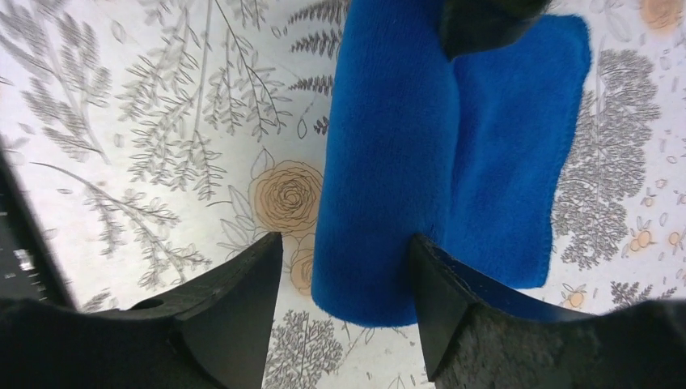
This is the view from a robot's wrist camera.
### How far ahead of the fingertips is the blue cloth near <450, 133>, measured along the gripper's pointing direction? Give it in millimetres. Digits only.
27

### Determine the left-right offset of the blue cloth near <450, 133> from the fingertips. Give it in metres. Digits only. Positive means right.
0.042

